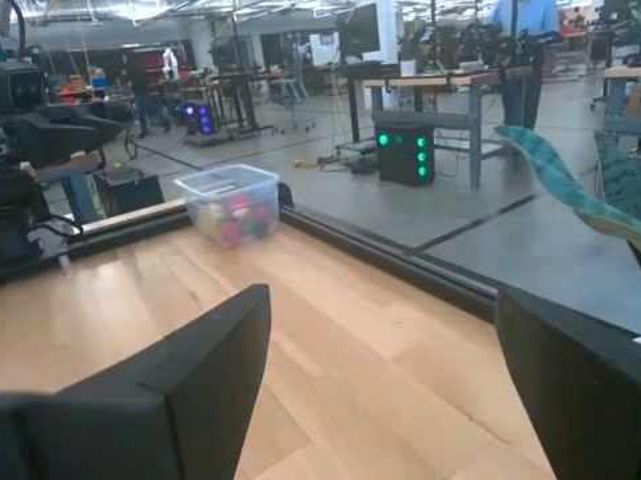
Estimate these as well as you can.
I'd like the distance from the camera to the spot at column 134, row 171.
279 centimetres.
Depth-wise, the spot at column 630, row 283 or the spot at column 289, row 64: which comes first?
The spot at column 630, row 283.
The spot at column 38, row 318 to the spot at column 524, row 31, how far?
376 centimetres.
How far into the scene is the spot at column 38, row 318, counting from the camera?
52 centimetres.
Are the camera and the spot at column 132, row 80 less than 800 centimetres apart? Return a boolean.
True
